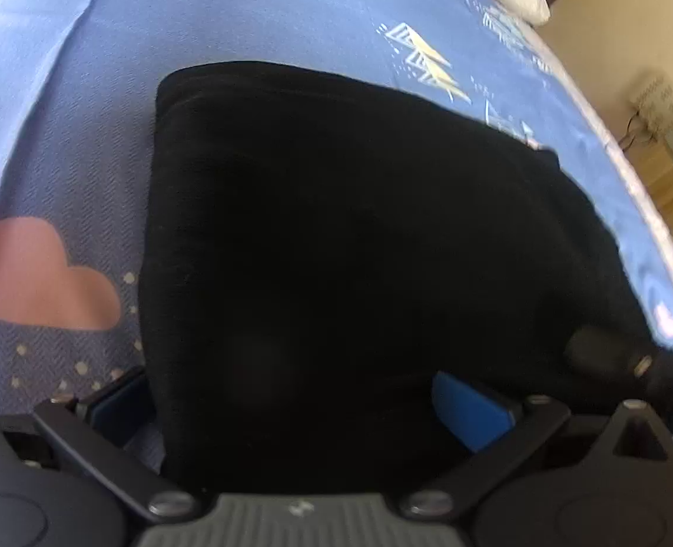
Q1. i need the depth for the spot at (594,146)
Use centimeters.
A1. 57 centimeters

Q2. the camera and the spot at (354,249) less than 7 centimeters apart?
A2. No

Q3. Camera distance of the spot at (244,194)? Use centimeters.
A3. 14 centimeters

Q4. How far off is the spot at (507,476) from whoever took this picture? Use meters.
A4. 0.07 meters

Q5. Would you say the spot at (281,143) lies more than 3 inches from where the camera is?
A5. Yes

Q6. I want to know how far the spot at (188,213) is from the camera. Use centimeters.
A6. 13 centimeters

